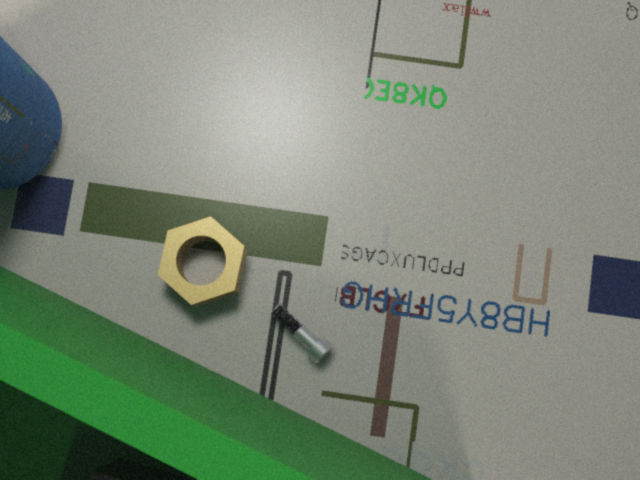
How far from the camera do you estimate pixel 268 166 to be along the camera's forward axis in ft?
1.526

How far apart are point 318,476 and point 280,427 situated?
8.7 centimetres

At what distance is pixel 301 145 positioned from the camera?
467mm

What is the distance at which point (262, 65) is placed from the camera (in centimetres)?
47.3

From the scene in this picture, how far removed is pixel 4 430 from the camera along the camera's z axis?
1.457 ft

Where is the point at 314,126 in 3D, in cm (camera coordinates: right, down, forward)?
(-0.3, -5.9, 46.8)

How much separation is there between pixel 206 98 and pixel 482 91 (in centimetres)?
14.5

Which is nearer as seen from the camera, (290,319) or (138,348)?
(138,348)

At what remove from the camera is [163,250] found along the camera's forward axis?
439 mm

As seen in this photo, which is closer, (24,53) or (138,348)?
(138,348)

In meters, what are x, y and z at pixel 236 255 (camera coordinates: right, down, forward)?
(-0.041, 0.008, 0.438)

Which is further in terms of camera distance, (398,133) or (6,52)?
(398,133)

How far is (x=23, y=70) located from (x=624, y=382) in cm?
32.8

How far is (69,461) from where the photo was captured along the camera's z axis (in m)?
0.442

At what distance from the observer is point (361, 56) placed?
18.63 inches

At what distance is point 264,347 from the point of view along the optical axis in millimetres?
452

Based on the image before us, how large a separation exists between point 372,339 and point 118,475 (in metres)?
0.140
